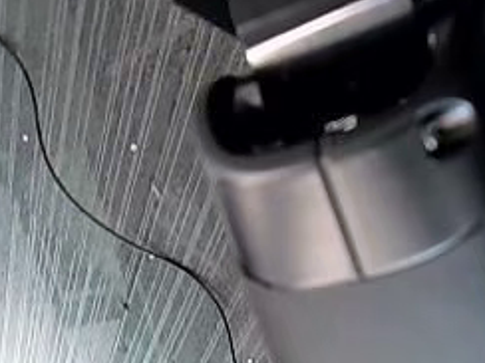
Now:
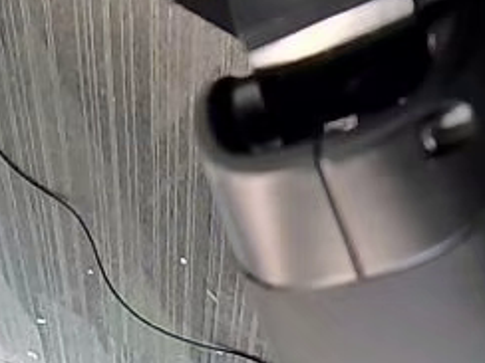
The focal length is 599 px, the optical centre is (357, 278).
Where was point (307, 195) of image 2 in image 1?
moved
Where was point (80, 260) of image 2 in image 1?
[17, 122]
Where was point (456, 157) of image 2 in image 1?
on the gripper
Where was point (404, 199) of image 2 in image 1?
moved
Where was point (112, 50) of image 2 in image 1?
out of view
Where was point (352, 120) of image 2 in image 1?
on the gripper
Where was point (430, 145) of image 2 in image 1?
on the gripper
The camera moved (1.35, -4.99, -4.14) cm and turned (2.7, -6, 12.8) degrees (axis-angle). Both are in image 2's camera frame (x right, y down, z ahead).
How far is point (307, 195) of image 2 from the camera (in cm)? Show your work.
Match in image 1: it moved, so can't triangulate
Depth by eye ~ 4.6 cm
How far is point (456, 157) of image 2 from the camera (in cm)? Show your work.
Match in image 1: it moves with the camera, so can't triangulate
Depth by eye ~ 4.5 cm
